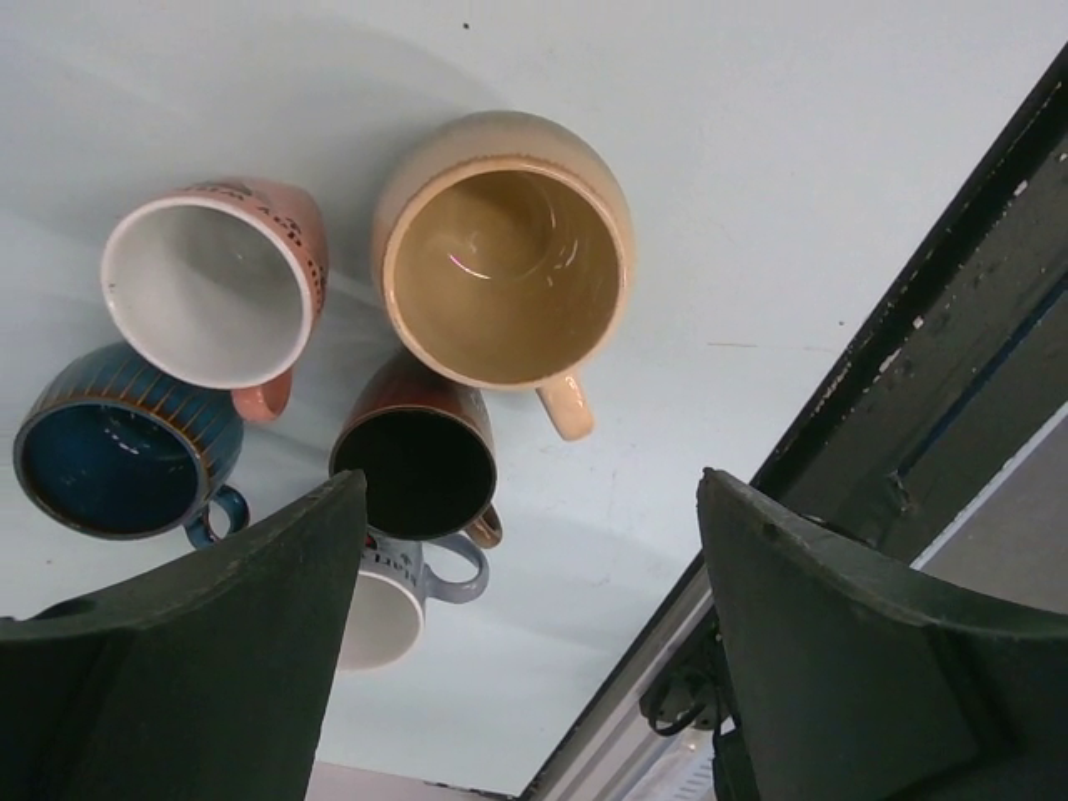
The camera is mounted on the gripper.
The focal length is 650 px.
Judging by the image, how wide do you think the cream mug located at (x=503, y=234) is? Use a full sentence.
The width of the cream mug located at (x=503, y=234) is 9.0 cm.

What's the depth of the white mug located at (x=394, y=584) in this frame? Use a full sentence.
Relative to the camera, the white mug located at (x=394, y=584) sits at a depth of 28.9 cm.

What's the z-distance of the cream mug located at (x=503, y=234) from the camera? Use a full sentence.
In this image, the depth of the cream mug located at (x=503, y=234) is roughly 29.9 cm.

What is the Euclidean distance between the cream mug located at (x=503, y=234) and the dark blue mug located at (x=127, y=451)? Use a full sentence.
The real-world distance between the cream mug located at (x=503, y=234) and the dark blue mug located at (x=127, y=451) is approximately 21.8 cm.

